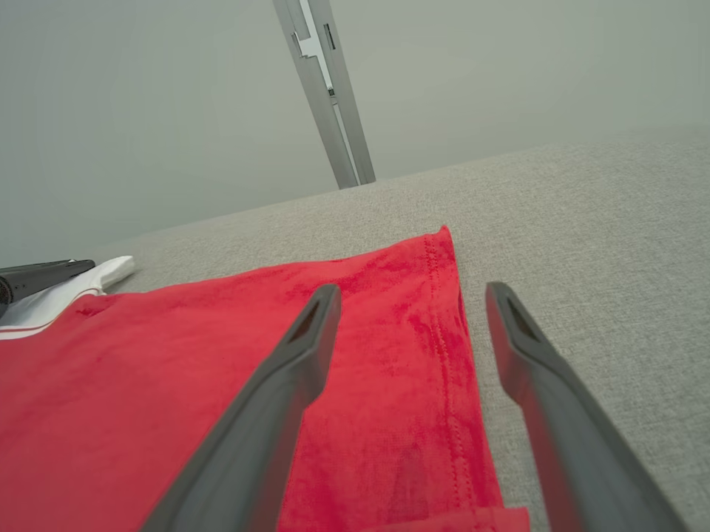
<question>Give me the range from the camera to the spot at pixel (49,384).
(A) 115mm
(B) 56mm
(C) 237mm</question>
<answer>C</answer>
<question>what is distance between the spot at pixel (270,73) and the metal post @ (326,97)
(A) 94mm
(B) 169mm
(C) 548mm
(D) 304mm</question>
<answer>A</answer>
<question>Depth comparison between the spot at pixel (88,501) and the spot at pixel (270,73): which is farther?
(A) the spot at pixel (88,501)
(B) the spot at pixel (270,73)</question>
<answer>B</answer>
